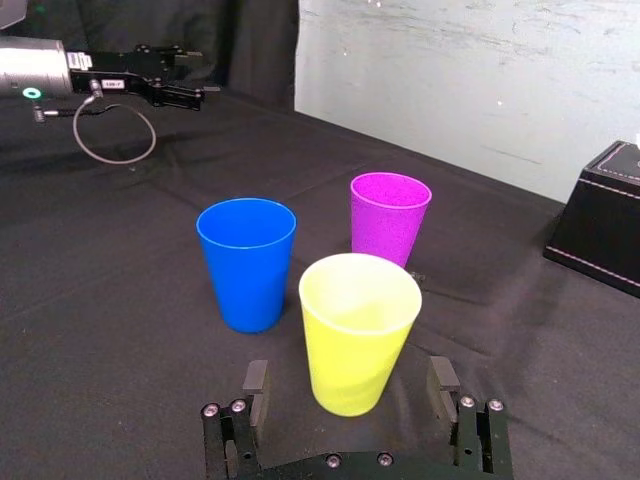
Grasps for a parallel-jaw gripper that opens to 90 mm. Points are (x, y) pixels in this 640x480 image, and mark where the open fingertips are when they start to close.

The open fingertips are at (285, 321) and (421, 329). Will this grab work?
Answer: Yes

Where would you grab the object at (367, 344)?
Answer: [[280, 315], [430, 340]]

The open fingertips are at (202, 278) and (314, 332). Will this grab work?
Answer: No

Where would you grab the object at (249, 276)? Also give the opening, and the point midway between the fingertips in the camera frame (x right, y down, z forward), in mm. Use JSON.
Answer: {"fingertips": [[184, 282], [311, 277]], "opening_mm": 80, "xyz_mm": [-48, 22, 253]}

